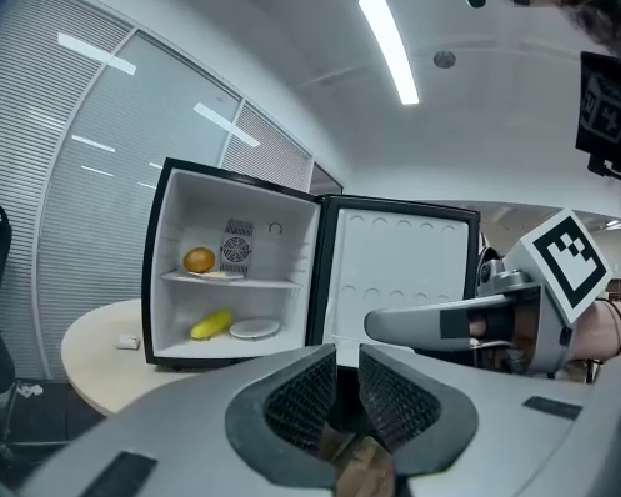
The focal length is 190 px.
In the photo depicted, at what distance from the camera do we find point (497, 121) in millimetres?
1588

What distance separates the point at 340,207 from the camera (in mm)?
467

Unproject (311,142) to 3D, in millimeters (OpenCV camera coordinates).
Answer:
(-19, -1378, 2295)

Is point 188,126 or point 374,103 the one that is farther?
point 374,103

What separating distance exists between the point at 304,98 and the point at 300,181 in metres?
1.136

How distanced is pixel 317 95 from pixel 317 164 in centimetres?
102.1

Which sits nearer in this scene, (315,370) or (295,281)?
(315,370)

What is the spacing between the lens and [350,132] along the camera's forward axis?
115.89 inches

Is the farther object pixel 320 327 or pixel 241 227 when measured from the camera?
pixel 241 227

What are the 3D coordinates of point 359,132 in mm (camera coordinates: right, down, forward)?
(813, -2104, 3012)

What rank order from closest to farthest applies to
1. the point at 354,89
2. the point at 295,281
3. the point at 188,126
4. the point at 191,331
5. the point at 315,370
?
1. the point at 315,370
2. the point at 191,331
3. the point at 295,281
4. the point at 188,126
5. the point at 354,89

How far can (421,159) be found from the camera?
2331mm

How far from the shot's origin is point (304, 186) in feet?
7.466

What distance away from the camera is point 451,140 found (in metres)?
2.053

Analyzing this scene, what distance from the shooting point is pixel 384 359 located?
81mm

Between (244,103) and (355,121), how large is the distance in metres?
2.038

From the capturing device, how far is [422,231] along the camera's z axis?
1.334 feet

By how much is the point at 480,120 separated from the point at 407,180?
5.010ft

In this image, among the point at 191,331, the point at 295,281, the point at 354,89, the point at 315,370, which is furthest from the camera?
the point at 354,89

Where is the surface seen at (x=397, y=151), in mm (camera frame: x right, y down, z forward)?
(1329, -1552, 2563)

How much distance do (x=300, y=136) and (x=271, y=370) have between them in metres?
2.503

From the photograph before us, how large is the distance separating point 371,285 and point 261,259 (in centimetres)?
38.8

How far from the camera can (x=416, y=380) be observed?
0.189 feet
